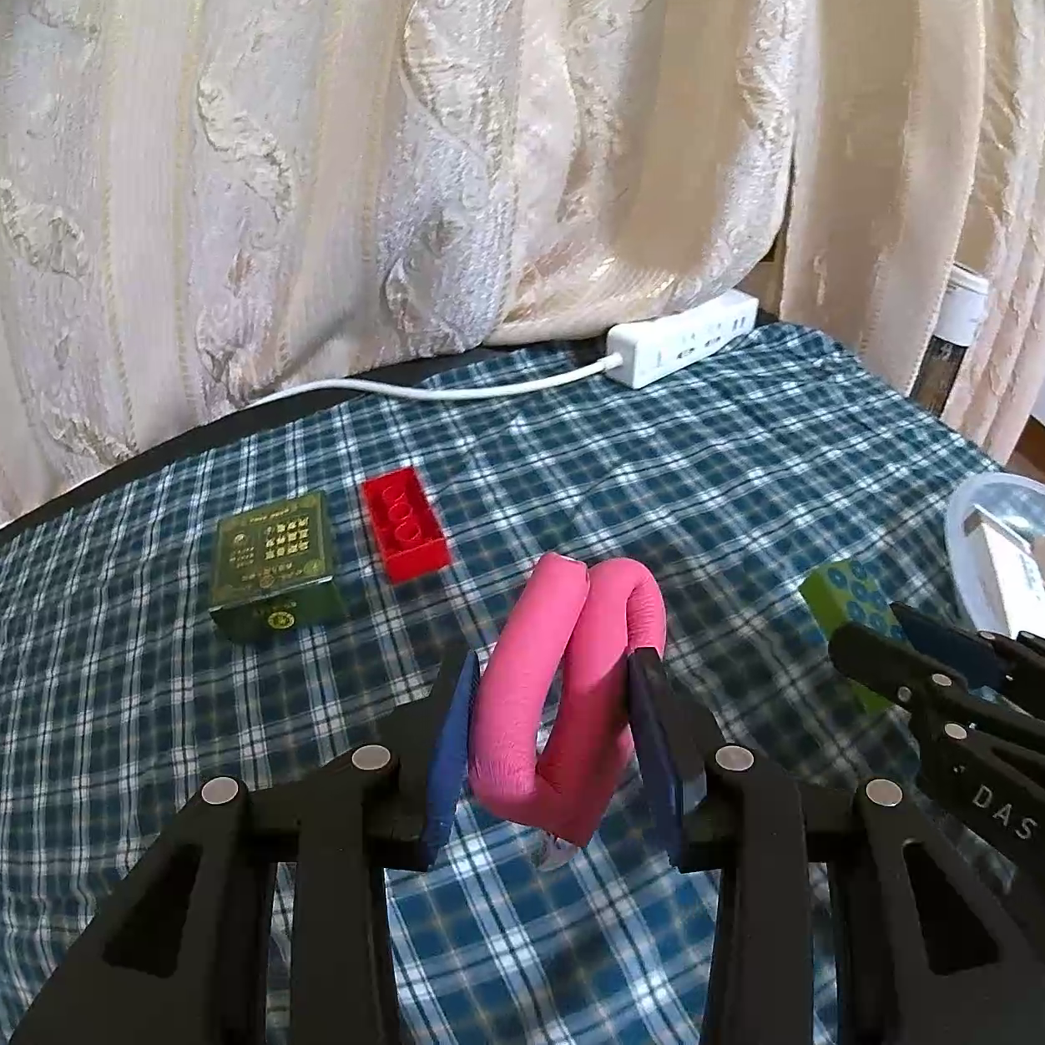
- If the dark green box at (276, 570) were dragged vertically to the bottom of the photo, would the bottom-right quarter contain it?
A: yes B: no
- B
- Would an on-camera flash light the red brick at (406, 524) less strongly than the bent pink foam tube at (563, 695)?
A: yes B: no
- A
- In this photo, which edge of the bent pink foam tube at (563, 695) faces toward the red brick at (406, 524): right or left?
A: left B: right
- A
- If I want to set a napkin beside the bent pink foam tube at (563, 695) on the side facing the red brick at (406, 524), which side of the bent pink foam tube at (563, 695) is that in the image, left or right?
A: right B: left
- B
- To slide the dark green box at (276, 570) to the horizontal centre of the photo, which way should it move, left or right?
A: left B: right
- B
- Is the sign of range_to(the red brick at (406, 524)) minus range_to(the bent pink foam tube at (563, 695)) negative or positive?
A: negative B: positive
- B
